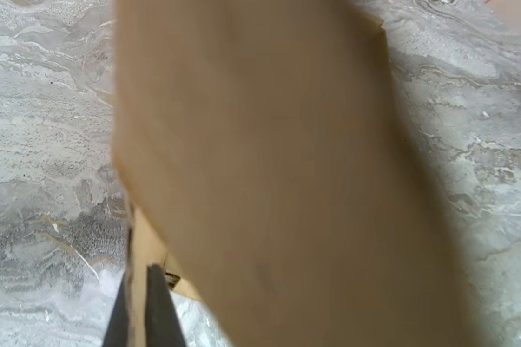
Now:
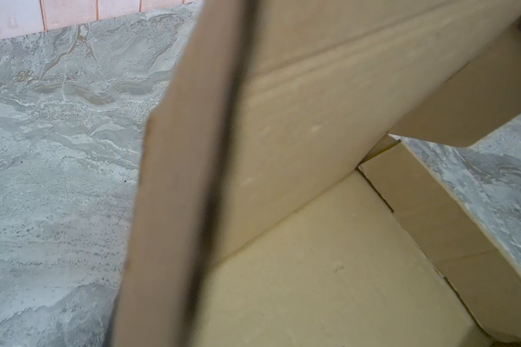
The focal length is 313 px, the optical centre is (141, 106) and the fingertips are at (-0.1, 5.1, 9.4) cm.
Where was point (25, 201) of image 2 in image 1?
out of view
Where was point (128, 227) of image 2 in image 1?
[52, 126]
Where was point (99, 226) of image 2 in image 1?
[22, 127]
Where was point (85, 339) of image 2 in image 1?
[4, 230]
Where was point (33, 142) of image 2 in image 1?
out of view
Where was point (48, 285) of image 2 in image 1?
out of view
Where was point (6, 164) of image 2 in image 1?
out of view
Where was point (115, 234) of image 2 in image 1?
[38, 133]
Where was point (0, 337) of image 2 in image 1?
out of view
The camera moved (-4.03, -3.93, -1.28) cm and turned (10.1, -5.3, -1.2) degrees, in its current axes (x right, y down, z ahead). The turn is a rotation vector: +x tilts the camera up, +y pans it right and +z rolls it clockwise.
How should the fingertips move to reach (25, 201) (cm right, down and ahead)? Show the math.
Match in image 1: out of view, so can't triangulate
Depth: about 29.0 cm
Right of the camera: about -10.7 cm
Down from the camera: about 8.2 cm
Offset = (right, down, depth) - fingertips = (-10.7, 8.2, 29.0) - (-0.1, 5.1, 9.4) = (-10.6, 3.1, 19.6) cm
Between the fingers? no
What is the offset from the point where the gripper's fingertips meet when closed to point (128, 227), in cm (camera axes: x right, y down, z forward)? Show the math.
Match in image 1: (52, 126)
Lens distortion: small
With the camera's turn undone = (52, 126) rotated by (-10.1, 5.3, 1.2) degrees = (80, 180)
Shift in x = 80 - 128 = -48 px
Pixels from centre = 80 - 141 = -61 px
Depth = (focal length * move right - pixels from centre * move ahead) / shift = (313 * (-4.03) - (-61) * (-1.28)) / (-48) = (-1261.39 - 78.08) / (-48) = -1339.47 / (-48) = 27.9 cm
Right of the camera: about -1.2 cm
Down from the camera: about 10.1 cm
Offset = (right, down, depth) - fingertips = (-1.2, 10.1, 27.9) - (-0.1, 5.1, 9.4) = (-1.1, 5.0, 18.5) cm
Between the fingers? no
